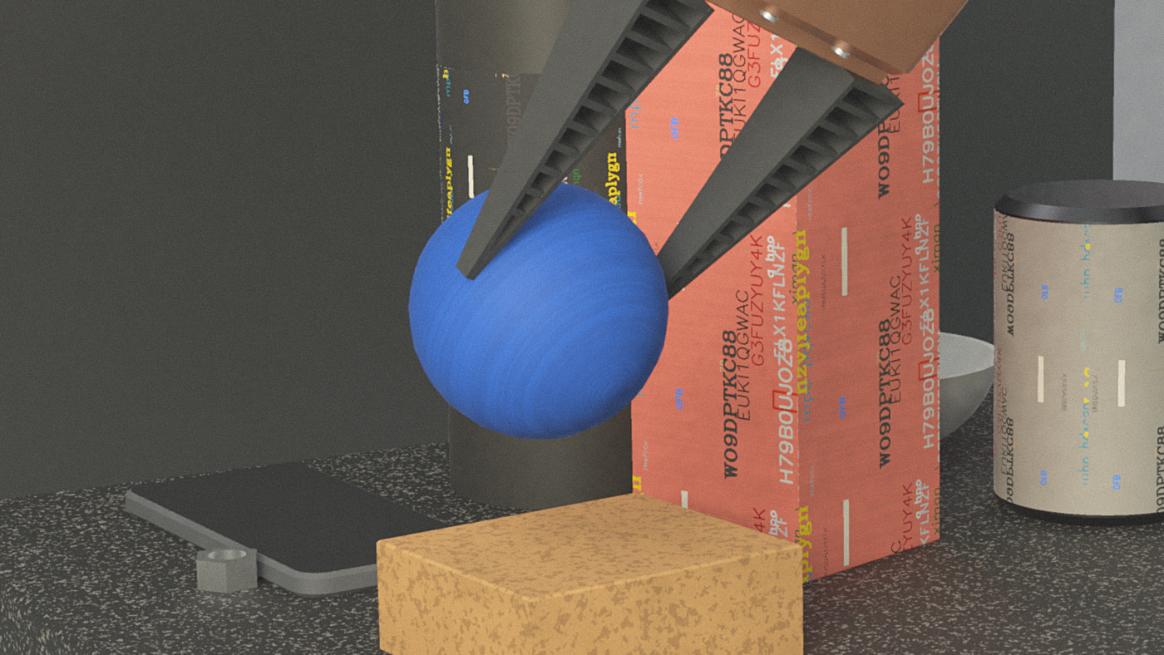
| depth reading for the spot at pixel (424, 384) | 1.454 m |
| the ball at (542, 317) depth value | 0.794 m |
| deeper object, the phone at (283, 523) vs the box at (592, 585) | The phone |
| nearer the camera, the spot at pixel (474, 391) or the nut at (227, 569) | The spot at pixel (474, 391) |
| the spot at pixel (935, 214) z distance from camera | 1.063 m |
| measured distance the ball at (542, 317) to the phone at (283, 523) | 0.323 m |
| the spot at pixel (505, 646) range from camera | 0.911 m |
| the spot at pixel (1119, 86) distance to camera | 3.541 m |
